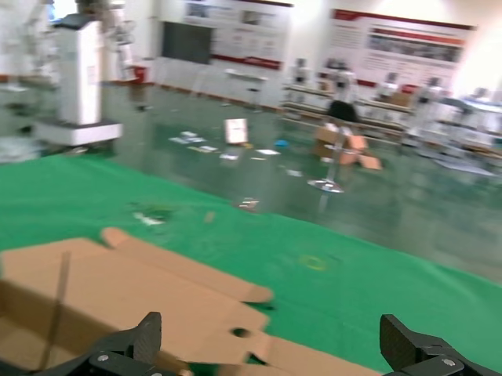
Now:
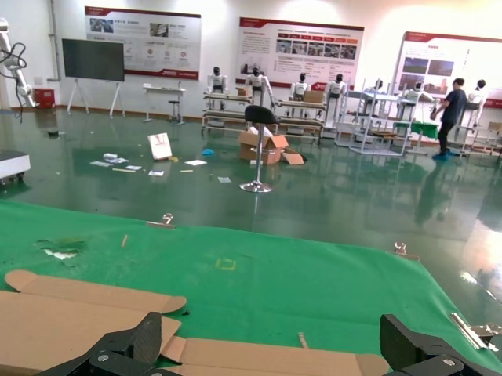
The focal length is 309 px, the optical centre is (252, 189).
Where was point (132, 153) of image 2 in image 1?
[207, 135]
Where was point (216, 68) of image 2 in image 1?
[300, 60]
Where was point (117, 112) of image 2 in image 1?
[199, 94]
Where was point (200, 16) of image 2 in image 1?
[293, 6]
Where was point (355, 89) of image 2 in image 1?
[451, 95]
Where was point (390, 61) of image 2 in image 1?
[498, 68]
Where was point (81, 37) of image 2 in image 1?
[178, 21]
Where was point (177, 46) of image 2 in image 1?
[265, 35]
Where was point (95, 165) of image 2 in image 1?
[173, 141]
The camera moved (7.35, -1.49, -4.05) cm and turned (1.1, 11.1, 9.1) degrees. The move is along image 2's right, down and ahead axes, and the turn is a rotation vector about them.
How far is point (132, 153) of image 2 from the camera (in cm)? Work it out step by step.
Same point in image 1: (207, 135)
Lens distortion: small
Corrected for the turn = (207, 135) rotated by (-1.1, -11.1, -9.1) degrees = (136, 152)
Parallax in x = 136 - 132 = 4 px, too small to triangulate
Depth: about 374.2 cm
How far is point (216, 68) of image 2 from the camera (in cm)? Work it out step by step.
Same point in image 1: (300, 60)
Lens distortion: small
Corrected for the turn = (300, 60) rotated by (-1.1, -11.1, -9.1) degrees = (220, 66)
Parallax in x = 220 - 216 = 4 px, too small to triangulate
Depth: about 492.3 cm
